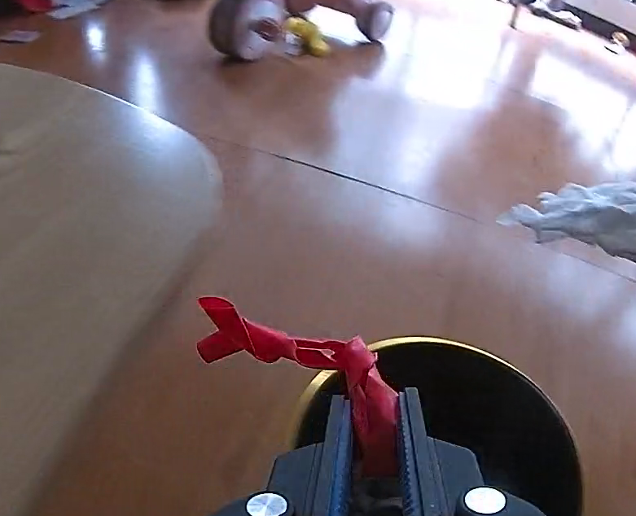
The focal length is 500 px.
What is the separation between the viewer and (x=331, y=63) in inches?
56.09

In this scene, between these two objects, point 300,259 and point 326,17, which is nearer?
point 300,259

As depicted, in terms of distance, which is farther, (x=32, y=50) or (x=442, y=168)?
(x=32, y=50)

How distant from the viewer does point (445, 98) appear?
135.6 cm

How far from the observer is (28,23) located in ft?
5.135

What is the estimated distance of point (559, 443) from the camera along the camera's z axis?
0.367 meters

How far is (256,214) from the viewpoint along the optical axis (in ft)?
2.936

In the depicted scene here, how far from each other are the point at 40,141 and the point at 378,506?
1.470ft

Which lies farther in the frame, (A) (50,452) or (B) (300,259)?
(B) (300,259)

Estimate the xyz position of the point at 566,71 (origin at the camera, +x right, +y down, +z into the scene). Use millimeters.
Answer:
(998, -786, 1773)

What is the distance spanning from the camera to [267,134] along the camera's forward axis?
3.580ft

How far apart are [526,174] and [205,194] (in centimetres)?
106.3

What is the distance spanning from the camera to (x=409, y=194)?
992 millimetres

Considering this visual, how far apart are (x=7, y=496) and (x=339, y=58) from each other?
1.517 metres

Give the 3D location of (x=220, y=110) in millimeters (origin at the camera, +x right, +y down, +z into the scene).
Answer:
(-238, -355, 1153)

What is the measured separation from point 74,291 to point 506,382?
1.174 ft

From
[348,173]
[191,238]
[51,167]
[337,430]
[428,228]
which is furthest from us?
[348,173]

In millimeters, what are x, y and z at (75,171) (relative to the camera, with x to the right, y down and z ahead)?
(-126, -45, 234)

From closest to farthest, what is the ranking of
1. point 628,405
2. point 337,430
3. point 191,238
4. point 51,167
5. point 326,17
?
point 337,430
point 191,238
point 51,167
point 628,405
point 326,17

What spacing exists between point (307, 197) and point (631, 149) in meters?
1.130

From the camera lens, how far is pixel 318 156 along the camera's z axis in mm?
1050

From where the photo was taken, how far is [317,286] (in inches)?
31.10

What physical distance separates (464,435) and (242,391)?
0.305 metres
